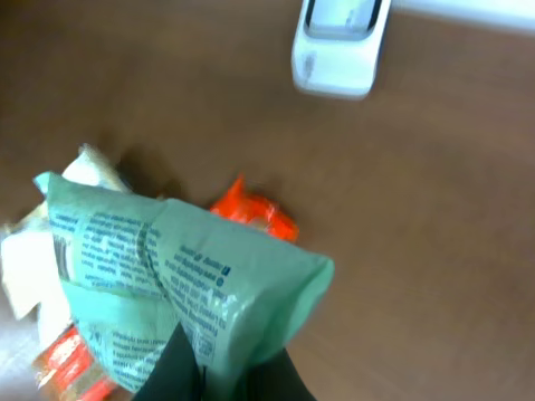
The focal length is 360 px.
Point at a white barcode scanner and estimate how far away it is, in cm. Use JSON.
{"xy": [341, 26], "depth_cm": 37.8}
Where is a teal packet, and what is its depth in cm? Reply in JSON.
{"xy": [164, 266], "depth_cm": 8.7}
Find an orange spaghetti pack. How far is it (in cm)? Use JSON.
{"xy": [246, 208], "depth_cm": 37.3}
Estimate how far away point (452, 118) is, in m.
0.376
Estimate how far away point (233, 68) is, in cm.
49.0
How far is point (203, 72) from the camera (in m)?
0.506
